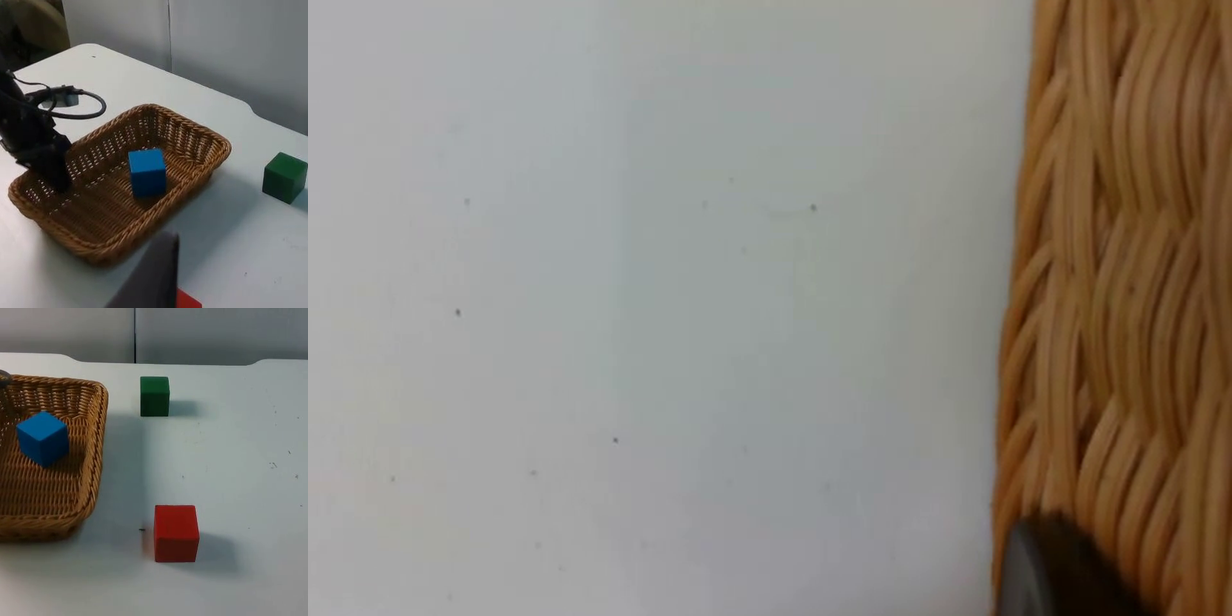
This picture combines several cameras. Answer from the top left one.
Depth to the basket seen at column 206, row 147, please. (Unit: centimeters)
73.3
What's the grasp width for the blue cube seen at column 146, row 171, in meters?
0.051
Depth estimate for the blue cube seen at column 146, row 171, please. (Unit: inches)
25.8
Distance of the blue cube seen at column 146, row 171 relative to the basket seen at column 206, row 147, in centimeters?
12.5
